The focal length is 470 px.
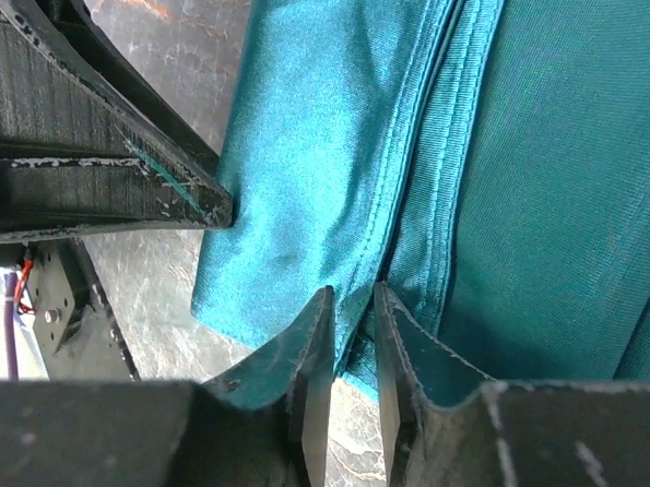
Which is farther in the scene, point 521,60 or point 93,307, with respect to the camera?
point 93,307

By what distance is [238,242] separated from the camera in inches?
7.32

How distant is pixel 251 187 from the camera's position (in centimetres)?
18.0

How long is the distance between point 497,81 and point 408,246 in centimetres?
5.2

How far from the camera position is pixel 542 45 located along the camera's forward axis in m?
0.11

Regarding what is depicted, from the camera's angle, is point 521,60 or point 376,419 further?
point 376,419

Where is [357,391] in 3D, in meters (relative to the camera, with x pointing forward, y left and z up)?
(0.166, -0.012, -0.052)

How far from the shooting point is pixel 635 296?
0.10 meters

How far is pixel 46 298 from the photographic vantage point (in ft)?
1.16

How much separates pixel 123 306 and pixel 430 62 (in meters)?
0.24

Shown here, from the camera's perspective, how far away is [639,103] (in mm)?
99

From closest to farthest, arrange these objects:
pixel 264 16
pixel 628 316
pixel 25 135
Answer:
pixel 628 316
pixel 25 135
pixel 264 16

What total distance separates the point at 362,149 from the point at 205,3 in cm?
12.3

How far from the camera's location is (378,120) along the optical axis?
0.472 feet

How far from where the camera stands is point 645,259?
99 millimetres

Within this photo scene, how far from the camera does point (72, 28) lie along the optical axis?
6.73 inches

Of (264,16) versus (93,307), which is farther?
(93,307)

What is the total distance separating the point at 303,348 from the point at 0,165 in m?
0.11

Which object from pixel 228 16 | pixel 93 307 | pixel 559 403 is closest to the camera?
pixel 559 403

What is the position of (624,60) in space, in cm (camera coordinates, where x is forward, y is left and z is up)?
(10.1, -6.7, 4.1)

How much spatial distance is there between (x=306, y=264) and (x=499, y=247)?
70 millimetres

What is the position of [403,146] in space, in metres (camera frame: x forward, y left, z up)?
(0.139, -0.024, 0.029)

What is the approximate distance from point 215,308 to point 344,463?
0.08 metres
